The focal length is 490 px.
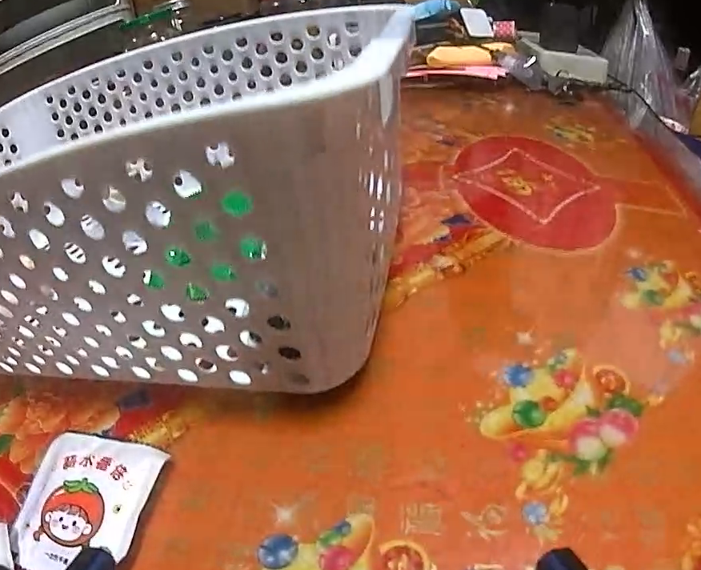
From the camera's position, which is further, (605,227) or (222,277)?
(605,227)

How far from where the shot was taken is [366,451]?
17.2 centimetres

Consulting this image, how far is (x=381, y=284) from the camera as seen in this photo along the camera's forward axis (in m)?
0.208

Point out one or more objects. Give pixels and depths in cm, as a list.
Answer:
- basket (141,242): 13.6 cm
- sachet (89,507): 15.0 cm

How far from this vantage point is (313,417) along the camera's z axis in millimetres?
187

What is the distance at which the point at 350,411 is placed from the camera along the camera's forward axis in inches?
7.37

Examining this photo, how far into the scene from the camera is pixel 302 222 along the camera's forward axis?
0.129 metres

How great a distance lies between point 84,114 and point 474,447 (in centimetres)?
34.4

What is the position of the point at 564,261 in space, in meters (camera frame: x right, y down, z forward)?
(0.116, -0.018, 0.252)

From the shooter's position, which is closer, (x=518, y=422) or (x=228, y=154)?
(x=228, y=154)

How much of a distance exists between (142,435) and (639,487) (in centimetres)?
20.2

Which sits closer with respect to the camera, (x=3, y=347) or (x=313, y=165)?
(x=313, y=165)

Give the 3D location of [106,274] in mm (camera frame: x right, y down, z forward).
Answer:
(-76, -7, 142)

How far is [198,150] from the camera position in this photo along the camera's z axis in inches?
4.35

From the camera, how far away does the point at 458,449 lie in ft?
0.553

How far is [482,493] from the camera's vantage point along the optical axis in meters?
0.154

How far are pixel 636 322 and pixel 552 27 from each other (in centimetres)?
50.3

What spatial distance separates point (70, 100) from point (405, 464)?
0.341 meters
